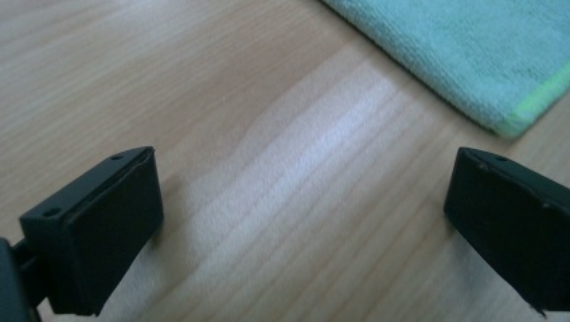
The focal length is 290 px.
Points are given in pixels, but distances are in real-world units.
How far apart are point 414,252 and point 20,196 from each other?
132 millimetres

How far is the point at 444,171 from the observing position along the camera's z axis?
0.103 metres

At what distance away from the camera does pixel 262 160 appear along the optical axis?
0.341 feet

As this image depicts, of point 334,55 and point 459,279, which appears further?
point 334,55

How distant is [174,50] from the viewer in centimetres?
12.3

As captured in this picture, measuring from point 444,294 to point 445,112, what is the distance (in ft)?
0.216

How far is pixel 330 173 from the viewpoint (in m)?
0.102

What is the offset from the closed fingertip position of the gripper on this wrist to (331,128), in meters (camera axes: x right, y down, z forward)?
(0.013, -0.008, 0.001)

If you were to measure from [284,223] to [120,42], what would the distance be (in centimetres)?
10.4

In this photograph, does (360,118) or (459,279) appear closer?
(459,279)

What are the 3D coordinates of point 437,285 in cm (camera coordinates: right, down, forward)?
(4.7, 3.8, 8.9)

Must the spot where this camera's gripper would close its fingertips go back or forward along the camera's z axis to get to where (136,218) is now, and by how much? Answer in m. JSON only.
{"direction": "back", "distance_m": 0.036}

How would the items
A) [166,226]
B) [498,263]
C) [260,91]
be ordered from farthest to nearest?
[260,91] > [166,226] > [498,263]

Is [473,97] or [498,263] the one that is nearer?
[498,263]

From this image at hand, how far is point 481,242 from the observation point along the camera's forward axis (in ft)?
0.245

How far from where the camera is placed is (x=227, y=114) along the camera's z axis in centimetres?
11.1

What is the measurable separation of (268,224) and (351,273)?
3.0 centimetres

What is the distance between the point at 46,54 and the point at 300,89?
0.107m

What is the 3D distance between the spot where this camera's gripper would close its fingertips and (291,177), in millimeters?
12

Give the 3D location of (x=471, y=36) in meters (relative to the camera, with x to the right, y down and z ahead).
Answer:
(0.079, -0.053, 0.123)

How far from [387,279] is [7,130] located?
14.4 cm

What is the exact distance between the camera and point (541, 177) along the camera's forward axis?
65mm

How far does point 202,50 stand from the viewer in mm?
123

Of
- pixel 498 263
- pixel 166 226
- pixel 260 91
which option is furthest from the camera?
pixel 260 91

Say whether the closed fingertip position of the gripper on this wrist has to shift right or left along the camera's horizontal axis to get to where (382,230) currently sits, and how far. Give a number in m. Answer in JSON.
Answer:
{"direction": "right", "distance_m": 0.027}

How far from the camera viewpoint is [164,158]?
104 millimetres

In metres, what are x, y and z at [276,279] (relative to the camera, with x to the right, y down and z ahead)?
(-0.003, 0.036, 0.089)
